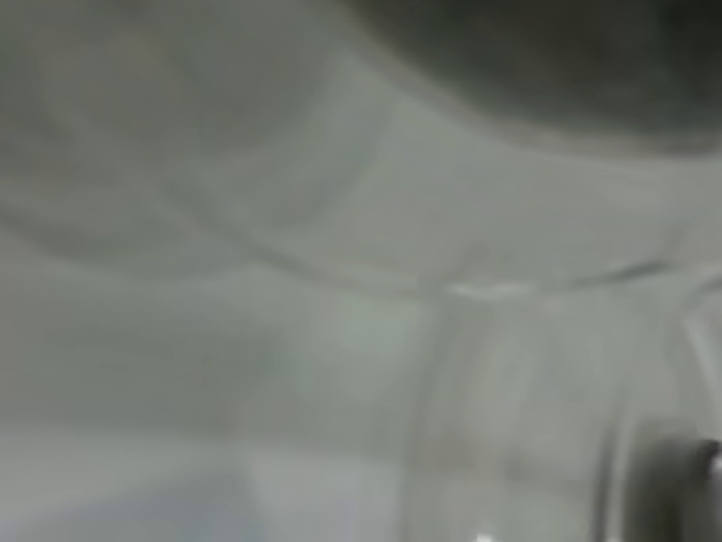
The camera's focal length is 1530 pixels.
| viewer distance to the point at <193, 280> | 0.163m |
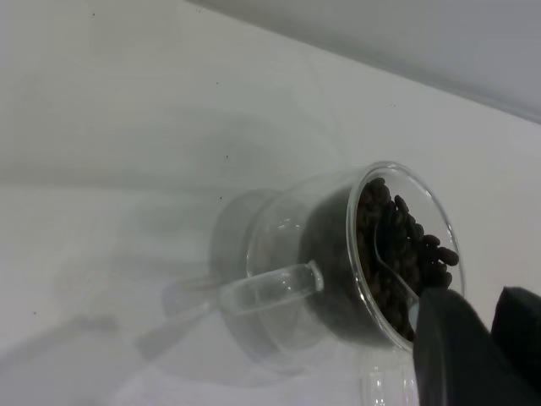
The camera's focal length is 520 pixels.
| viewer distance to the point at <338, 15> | 0.364m |
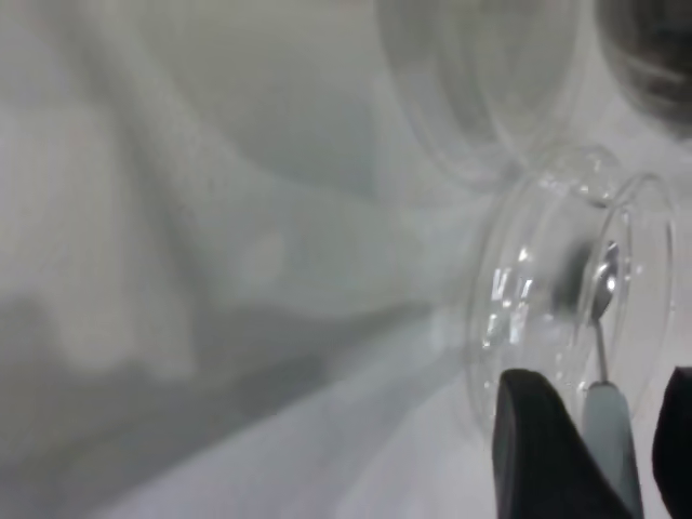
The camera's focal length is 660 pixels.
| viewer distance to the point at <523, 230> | 0.180m |
